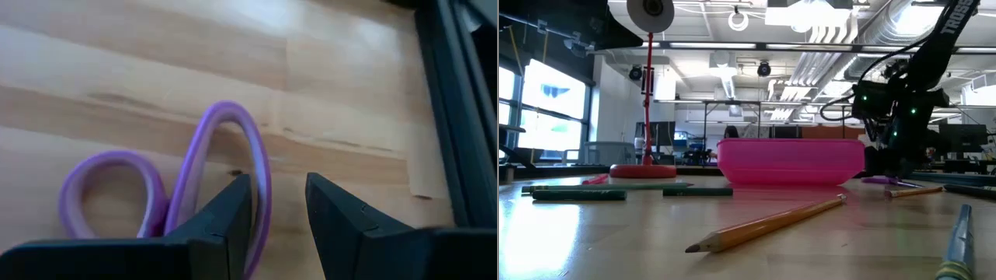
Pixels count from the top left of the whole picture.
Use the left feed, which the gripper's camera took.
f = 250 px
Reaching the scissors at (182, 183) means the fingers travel 3.8 centimeters to the left, 0.6 centimeters up and 1.0 centimeters back.
